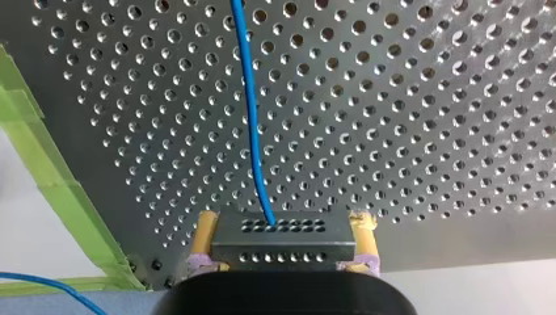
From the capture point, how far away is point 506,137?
287mm

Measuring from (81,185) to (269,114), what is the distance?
0.606 ft

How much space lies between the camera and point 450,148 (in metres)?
0.30

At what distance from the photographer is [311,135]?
0.30 meters

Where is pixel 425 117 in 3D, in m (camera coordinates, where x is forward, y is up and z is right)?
(0.283, 0.037, 0.104)

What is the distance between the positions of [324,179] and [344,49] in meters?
0.11

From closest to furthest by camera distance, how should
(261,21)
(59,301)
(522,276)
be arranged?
(261,21), (522,276), (59,301)

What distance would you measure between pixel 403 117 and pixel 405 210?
0.09m

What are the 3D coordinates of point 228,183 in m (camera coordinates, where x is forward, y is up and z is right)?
(0.330, -0.012, -0.043)

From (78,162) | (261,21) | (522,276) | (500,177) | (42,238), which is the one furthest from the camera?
(42,238)

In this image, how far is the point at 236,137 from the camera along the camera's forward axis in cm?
30.5

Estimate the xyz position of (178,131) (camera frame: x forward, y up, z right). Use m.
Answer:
(0.307, 0.029, -0.078)

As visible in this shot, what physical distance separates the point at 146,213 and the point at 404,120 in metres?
0.24

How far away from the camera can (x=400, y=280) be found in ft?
1.26

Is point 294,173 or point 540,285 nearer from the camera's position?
point 294,173

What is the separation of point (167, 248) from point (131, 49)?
0.20m

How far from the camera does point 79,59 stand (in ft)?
0.92

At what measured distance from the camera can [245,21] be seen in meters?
0.26

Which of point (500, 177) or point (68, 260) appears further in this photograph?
point (68, 260)

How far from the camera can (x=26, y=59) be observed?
0.935 feet

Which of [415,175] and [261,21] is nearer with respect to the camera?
[261,21]

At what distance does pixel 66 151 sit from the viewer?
330 mm

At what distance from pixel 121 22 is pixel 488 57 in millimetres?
241
